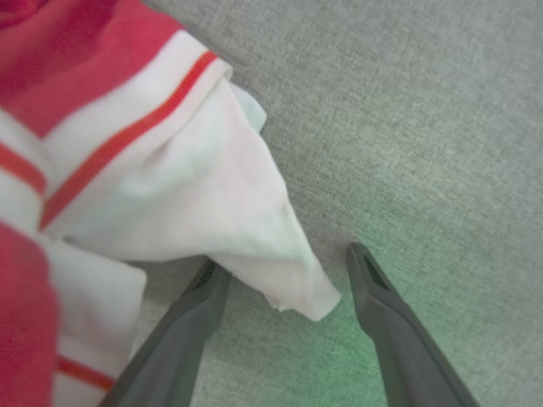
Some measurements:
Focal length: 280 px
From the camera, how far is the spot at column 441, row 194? It's roughly 10.6cm from the lens.
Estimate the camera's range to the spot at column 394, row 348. Looks like 6.6cm.
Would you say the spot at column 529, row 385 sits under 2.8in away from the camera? no
